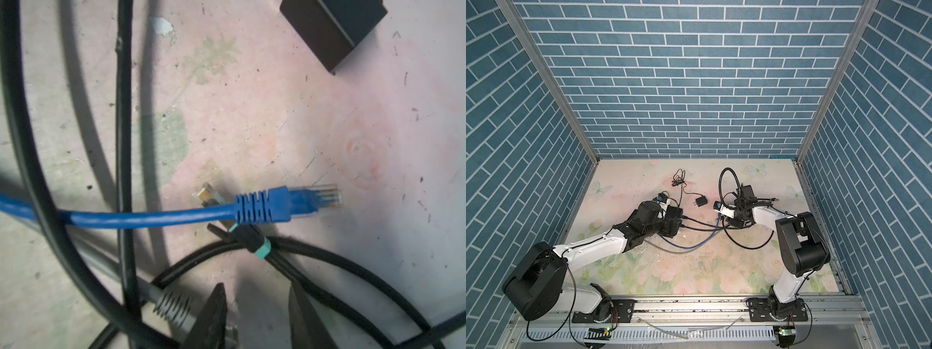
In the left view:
My camera shows the loose blue plug at 289,203; should I move up or down in this frame to point straight at it? Answer: Camera frame says up.
From where this photo was taken, how far away is the grey plug at 173,307? Answer: Close to 9.1 centimetres.
Does the loose blue plug at 289,203 appear on the right-hand side relative to the gripper? Answer yes or no. Answer: Yes.
The grey plug at 173,307 is the target. How far do I shift sideways and vertically to align? Answer: Slide 3.6 centimetres to the left and 0.2 centimetres down.
Find the distance between the loose blue plug at 289,203 and the camera. Answer: 8.0 centimetres, roughly.
